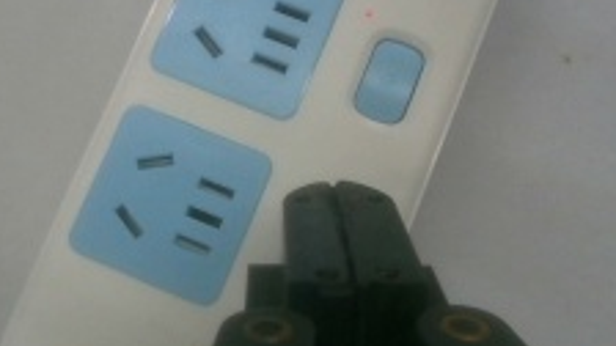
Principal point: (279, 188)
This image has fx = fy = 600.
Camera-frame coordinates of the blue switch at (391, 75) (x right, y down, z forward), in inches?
[0.9, -1.0, 5.1]

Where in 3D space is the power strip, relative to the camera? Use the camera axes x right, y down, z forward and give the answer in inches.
[0.2, -1.1, 5.1]

